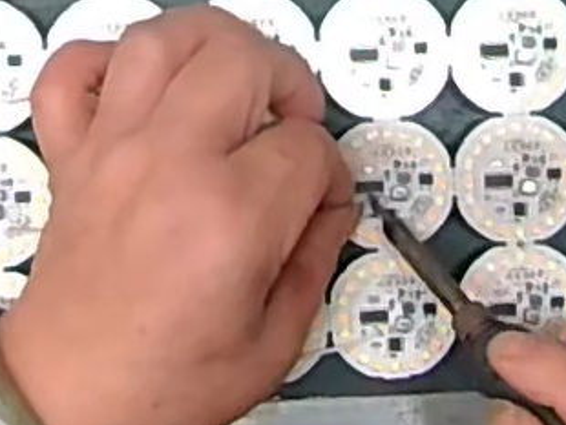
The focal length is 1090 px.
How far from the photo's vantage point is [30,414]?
311 mm

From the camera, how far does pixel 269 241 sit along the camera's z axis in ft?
1.005

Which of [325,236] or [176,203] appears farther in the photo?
[325,236]

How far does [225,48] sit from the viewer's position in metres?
0.326

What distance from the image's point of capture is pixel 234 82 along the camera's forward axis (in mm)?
322

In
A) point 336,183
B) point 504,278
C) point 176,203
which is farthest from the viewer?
point 504,278

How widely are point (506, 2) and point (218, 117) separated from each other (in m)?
0.117

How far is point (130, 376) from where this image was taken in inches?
12.14

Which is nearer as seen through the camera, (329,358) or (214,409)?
(214,409)

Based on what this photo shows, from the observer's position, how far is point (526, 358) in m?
0.303

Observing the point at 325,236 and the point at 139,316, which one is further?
the point at 325,236

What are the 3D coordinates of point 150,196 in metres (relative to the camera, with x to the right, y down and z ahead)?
(-0.036, -0.005, 0.305)

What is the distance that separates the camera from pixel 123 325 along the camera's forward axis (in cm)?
30.7

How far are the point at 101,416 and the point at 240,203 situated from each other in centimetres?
7.1

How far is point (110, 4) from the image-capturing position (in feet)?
1.206

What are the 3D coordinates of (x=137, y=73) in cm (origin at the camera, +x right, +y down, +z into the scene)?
(-4.2, -4.1, 32.5)

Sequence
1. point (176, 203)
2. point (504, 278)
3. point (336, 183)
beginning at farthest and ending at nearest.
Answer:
point (504, 278)
point (336, 183)
point (176, 203)

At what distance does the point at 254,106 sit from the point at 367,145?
0.198 ft

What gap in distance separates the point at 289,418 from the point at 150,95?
0.254 m

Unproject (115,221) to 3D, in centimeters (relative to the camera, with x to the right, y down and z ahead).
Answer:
(-4.7, 0.2, 31.3)

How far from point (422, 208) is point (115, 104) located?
0.113 m

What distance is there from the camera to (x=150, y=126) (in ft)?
1.043

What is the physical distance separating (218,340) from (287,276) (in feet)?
0.132
